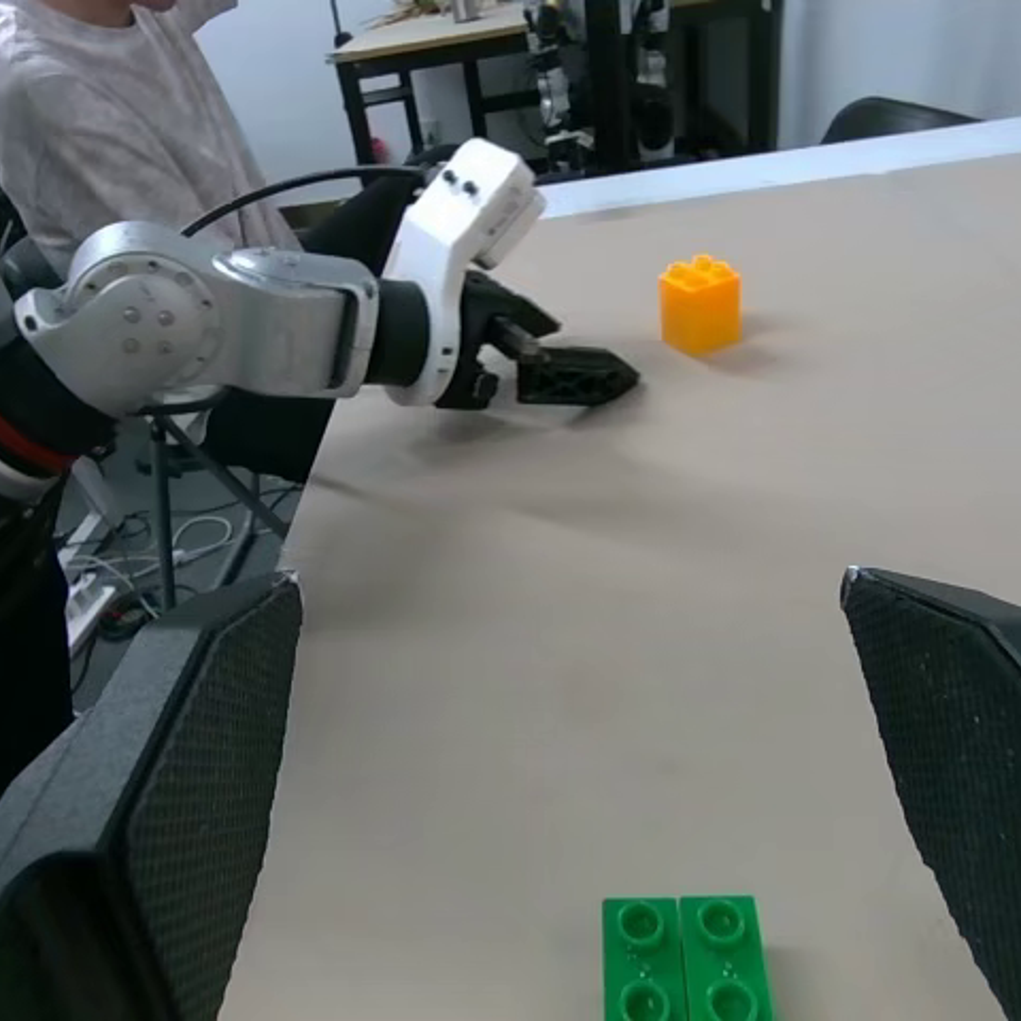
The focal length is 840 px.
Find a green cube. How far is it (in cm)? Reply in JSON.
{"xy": [643, 962], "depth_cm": 19.0}
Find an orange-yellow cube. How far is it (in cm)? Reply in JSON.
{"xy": [700, 292], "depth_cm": 47.5}
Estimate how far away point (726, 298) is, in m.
0.482
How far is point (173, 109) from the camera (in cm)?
92.2
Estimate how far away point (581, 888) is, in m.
0.229
